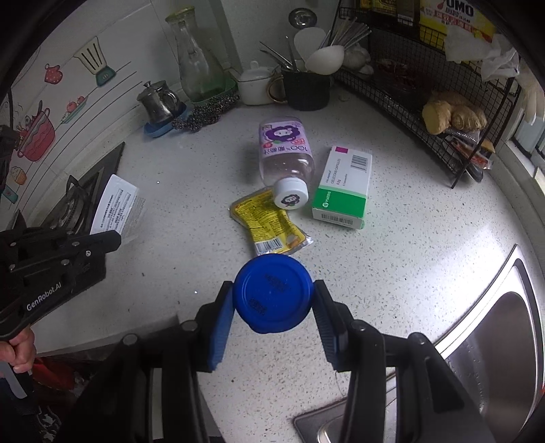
Operator: Distance of the spot at (340, 174) from the lens?
A. 23.2 cm
B. 5.4 cm
C. 11.2 cm
Robot: A
Operator: Is it the spot at (402, 300) or the spot at (140, 298) that's closer to the camera?
A. the spot at (140, 298)
B. the spot at (402, 300)
Robot: B
Operator: dist the spot at (443, 269) to the spot at (321, 299)?
A. 11.1 cm
B. 65.5 cm
C. 36.3 cm
D. 20.1 cm
Robot: D
Operator: Measure how much further back the spot at (443, 269) is relative to the spot at (321, 299).
A. 4.2 cm
B. 8.9 cm
Robot: B
